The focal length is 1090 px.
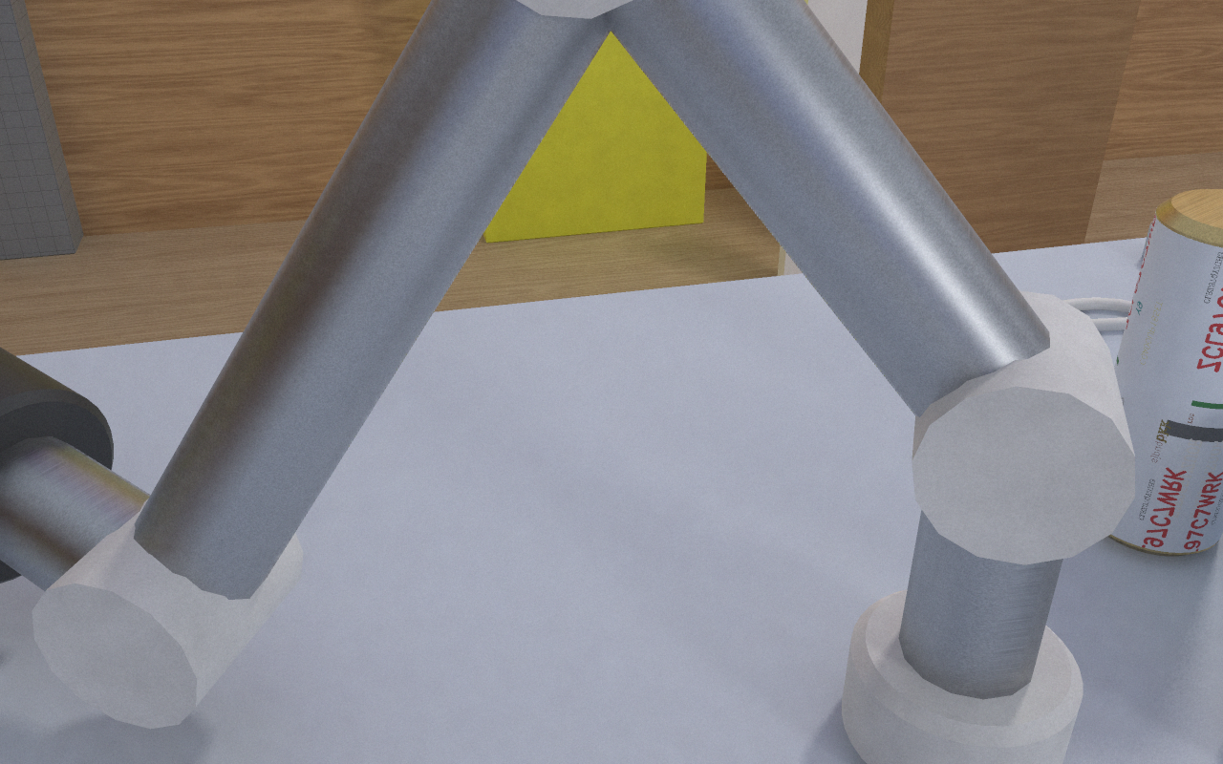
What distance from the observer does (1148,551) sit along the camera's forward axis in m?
0.423

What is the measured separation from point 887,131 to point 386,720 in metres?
0.237

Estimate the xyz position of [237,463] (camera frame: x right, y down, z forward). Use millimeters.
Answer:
(-98, 21, 286)

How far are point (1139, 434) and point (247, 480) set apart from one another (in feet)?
1.037

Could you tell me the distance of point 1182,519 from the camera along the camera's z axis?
1.351 feet

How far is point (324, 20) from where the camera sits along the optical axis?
100.44 inches

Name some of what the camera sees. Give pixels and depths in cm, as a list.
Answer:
- can [1176,381]: 38.9 cm

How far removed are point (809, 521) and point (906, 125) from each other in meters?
1.994

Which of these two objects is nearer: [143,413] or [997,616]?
[997,616]

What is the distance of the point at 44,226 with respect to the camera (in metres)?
2.526

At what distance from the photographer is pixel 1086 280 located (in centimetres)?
65.2

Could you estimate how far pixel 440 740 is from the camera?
34.4 centimetres

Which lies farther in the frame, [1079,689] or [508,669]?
[508,669]

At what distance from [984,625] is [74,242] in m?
2.678

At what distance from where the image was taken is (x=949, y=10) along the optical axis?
2.171m

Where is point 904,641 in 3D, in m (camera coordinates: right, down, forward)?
(0.088, 0.078, 0.328)

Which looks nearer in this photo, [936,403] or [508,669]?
[936,403]

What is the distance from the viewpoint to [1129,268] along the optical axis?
0.667 metres
